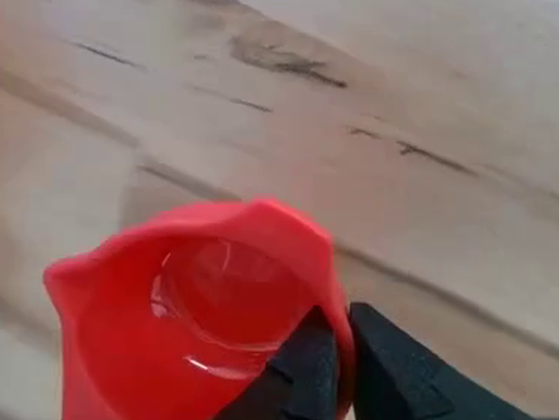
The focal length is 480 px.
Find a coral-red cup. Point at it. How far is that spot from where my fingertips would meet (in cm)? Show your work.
Where the fingertips would meet: at (344, 323), depth: about 10.9 cm
Coral-red cup: at (186, 299), depth: about 12.5 cm
Ahead = object depth - fingertip depth = 12.5 - 10.9 = 1.6 cm
Right of the fingertips: about -4.0 cm
Down from the fingertips: about -0.4 cm
Total distance = sqrt(ahead^2 + right^2 + down^2) = sqrt(1.6^2 + (-4.0)^2 + (-0.4)^2) = 4.3 cm
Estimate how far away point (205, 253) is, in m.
0.121
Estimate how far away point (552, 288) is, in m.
0.129
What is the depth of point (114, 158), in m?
0.141
